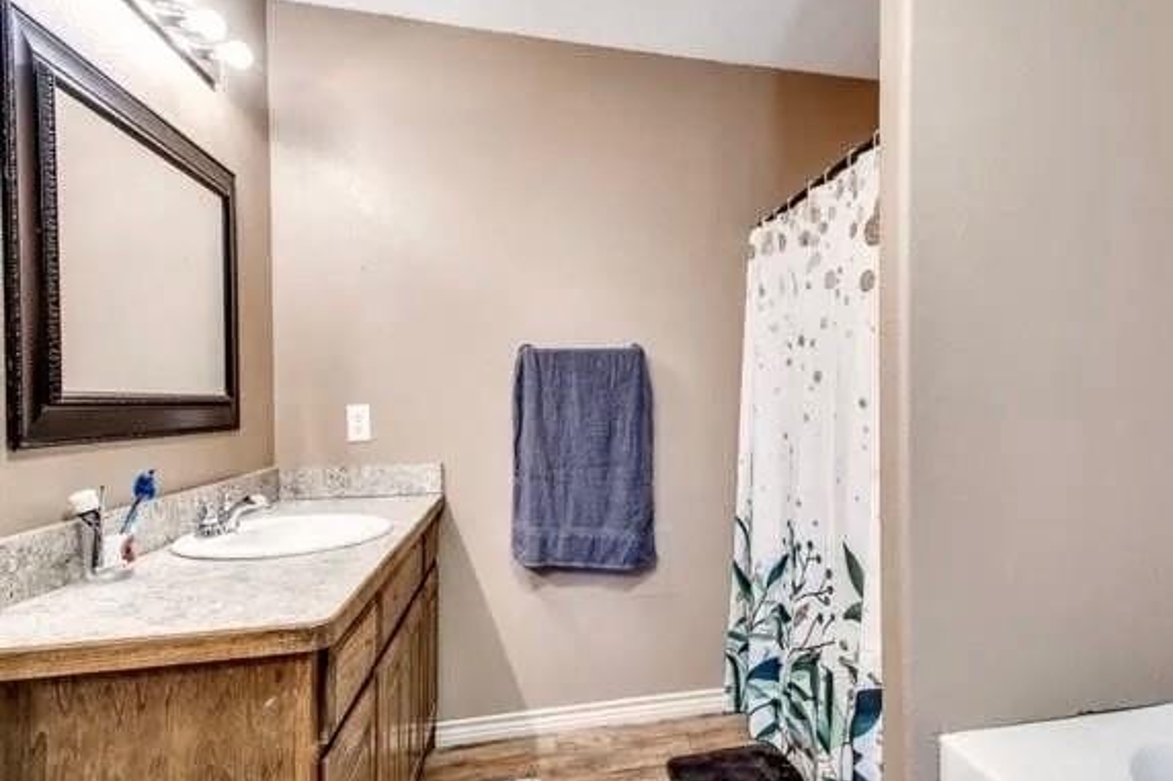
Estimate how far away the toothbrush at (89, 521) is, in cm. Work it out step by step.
Opposite edges: (89, 488), (89, 572)
True size across the view ≈ 15.4 cm
Size in the image = 572 - 488 = 84 px
Focal length ≈ 590 px
Depth = focal length × true size / size in the image = 590 × 15.4 / 84 = 108.2 cm
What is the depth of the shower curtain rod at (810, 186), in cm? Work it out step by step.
Opposite edges: (760, 227), (879, 134)
True size across the view ≈ 37.6 cm
Size in the image = √((879 - 760)² + (227 - 134)²) = 151 px
Depth = focal length × true size / size in the image = 590 × 37.6 / 151 = 146.9 cm
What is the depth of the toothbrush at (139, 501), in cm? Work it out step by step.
Opposite edges: (149, 469), (131, 533)
True size across the view ≈ 13.5 cm
Size in the image = √((149 - 131)² + (533 - 469)²) = 66 px
Depth = focal length × true size / size in the image = 590 × 13.5 / 66 = 120.7 cm
